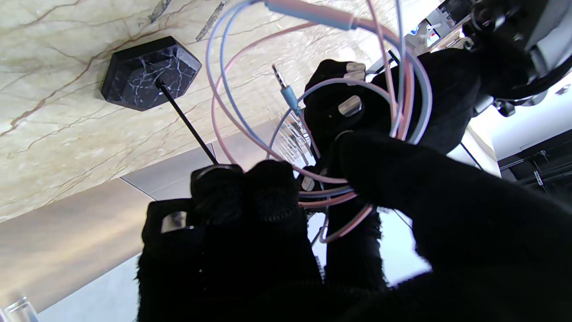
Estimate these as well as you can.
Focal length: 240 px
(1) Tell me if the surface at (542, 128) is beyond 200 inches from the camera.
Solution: No.
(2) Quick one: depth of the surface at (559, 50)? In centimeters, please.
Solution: 13.2 centimeters or so.
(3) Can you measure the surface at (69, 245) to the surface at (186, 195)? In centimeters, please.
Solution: Roughly 19.8 centimeters in a straight line.
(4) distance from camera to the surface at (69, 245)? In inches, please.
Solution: 14.4 inches from the camera.
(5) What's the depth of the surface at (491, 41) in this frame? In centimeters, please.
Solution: Depth: 14.7 centimeters.
